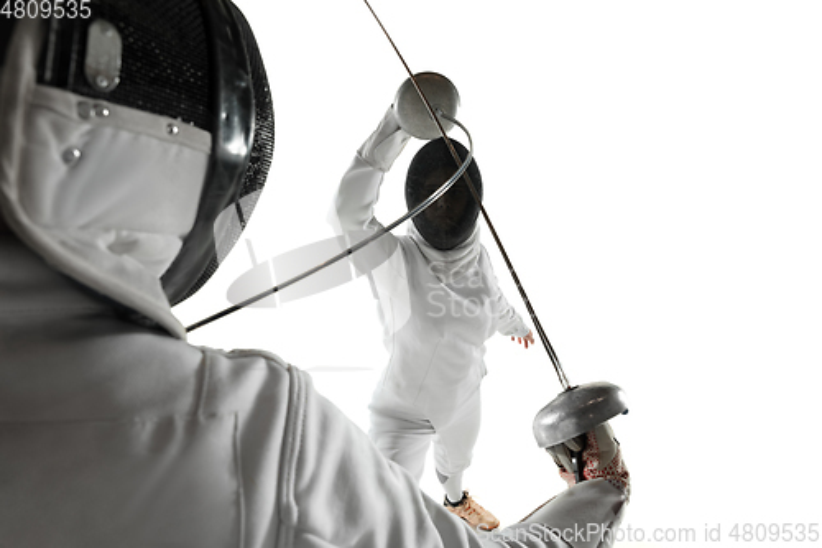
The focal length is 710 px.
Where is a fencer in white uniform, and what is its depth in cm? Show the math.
Location: (428, 306)
Opposite edges: (392, 109), (451, 501)
Apparent span = sqrt((451 - 392)^2 + (501 - 109)^2) = 396 px
Real span ≈ 125.5 cm
Distance from the camera = focal length * real span / apparent span = 710 * 125.5 / 396 = 225.0 cm
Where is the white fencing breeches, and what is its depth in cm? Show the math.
Location: (423, 431)
Opposite edges: (372, 425), (475, 441)
Apparent span = sqrt((475 - 372)^2 + (441 - 425)^2) = 104 px
Real span ≈ 33.8 cm
Distance from the camera = focal length * real span / apparent span = 710 * 33.8 / 104 = 230.7 cm
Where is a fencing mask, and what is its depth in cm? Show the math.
Location: (449, 204)
Opposite edges: (434, 140), (451, 247)
Apparent span = sqrt((451 - 434)^2 + (247 - 140)^2) = 108 px
Real span ≈ 32.6 cm
Distance from the camera = focal length * real span / apparent span = 710 * 32.6 / 108 = 214.3 cm
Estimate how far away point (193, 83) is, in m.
1.099
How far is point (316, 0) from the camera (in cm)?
235.6
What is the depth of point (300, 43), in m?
2.316
